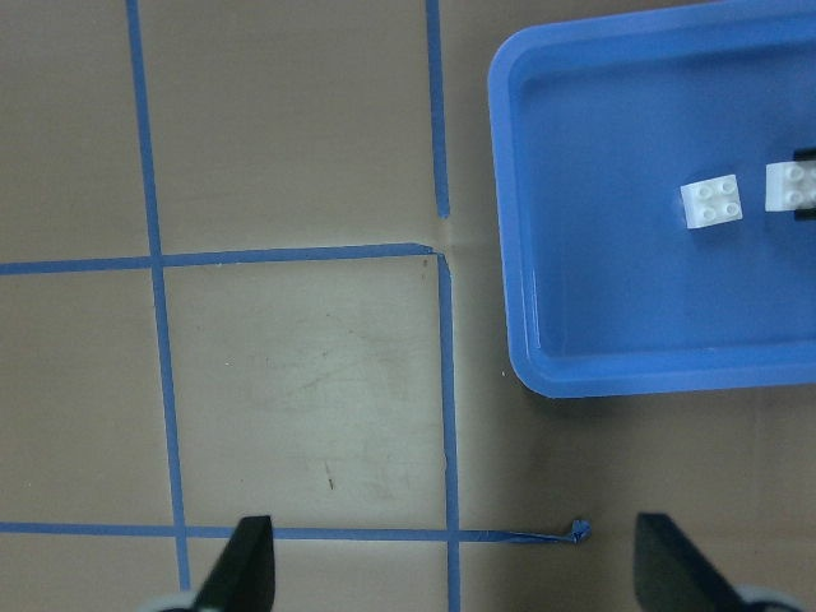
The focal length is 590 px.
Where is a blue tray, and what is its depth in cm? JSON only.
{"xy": [621, 109], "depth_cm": 43.9}
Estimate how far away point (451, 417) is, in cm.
48.4
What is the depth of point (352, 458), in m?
0.498
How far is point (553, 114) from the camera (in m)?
0.445
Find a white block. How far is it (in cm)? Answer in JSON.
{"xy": [709, 200], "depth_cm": 42.2}
